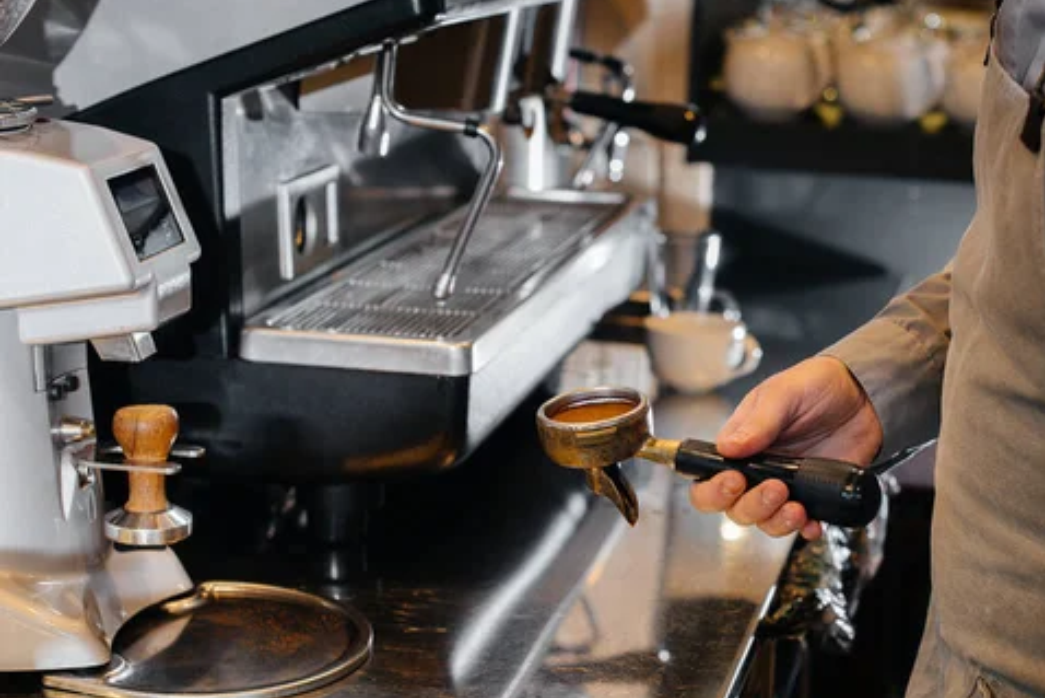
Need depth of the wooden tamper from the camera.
1.51 metres
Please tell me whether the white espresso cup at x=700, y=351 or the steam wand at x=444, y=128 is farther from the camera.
The white espresso cup
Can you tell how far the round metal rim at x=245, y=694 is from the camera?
1.48 metres
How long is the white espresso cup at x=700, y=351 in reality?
0.10 metres
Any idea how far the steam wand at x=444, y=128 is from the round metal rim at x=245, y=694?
0.47 metres
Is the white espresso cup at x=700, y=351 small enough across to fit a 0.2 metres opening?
Yes
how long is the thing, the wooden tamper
0.08 metres
